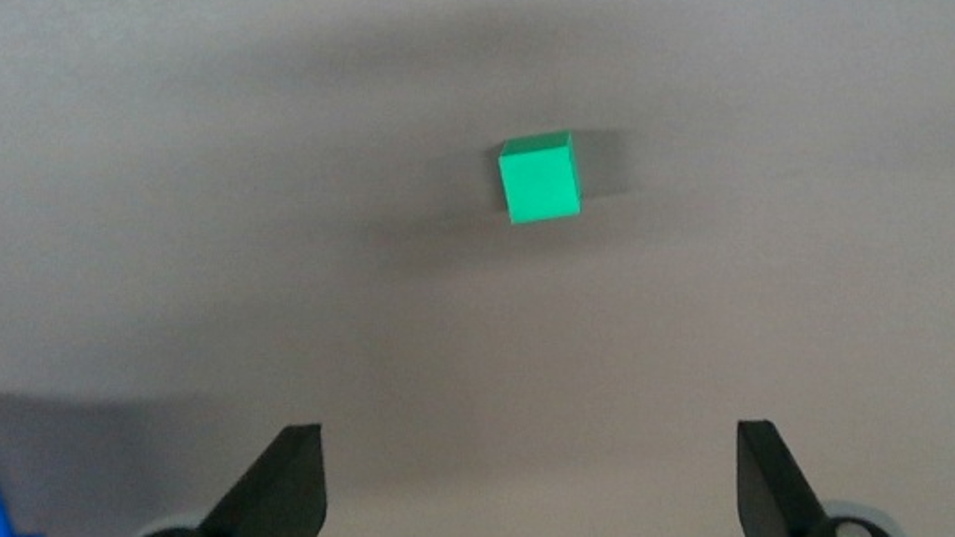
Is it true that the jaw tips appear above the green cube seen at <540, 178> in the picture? No.
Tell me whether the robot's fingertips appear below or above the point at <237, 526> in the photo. Above.
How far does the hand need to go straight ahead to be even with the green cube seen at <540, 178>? 19.3 cm.
